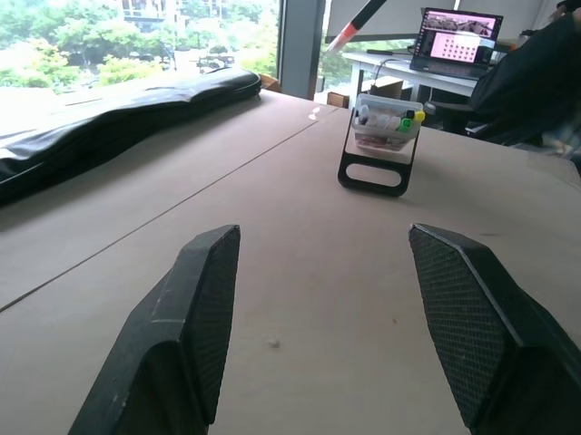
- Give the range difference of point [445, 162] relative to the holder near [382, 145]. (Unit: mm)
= 98
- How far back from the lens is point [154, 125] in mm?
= 443
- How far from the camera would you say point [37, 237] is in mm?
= 271
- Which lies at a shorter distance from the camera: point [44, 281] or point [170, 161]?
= point [44, 281]
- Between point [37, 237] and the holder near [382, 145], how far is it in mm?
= 315
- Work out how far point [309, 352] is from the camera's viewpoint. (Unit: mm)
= 207
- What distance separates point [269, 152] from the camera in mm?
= 443
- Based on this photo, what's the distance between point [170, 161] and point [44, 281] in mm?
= 198
